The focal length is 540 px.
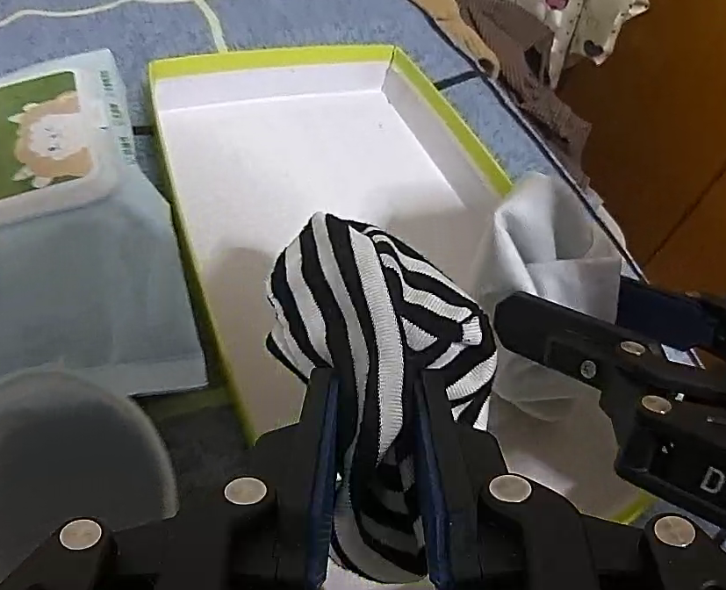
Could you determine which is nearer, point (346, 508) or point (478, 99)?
point (346, 508)

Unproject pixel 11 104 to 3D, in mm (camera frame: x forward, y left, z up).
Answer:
(167, 137, 71)

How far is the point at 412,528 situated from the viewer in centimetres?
10.5

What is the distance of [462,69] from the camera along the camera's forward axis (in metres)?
0.343

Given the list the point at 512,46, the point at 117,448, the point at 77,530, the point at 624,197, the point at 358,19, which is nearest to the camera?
the point at 77,530

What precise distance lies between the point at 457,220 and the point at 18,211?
0.208 meters

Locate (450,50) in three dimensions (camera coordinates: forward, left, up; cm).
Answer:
(35.4, -6.3, 17.3)

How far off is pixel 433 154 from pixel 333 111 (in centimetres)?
6.4

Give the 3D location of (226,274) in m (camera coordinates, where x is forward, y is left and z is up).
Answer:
(0.225, 0.058, 0.008)

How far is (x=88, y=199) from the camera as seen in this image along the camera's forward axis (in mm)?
148

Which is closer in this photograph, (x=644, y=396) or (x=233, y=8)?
(x=644, y=396)

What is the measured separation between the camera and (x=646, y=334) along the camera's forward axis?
0.567 ft

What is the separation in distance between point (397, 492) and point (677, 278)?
103.6 cm

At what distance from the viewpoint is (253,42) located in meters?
0.326

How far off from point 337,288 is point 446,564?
0.227 ft

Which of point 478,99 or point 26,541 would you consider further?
point 478,99

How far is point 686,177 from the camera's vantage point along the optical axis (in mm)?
847

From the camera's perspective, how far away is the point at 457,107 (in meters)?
0.326

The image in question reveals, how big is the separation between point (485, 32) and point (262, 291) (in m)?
0.702

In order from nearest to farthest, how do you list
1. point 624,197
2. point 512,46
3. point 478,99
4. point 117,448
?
point 117,448
point 478,99
point 512,46
point 624,197

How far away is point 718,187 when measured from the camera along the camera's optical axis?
0.796 meters

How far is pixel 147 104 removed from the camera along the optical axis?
26.9 cm

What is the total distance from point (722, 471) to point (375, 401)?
0.246 feet
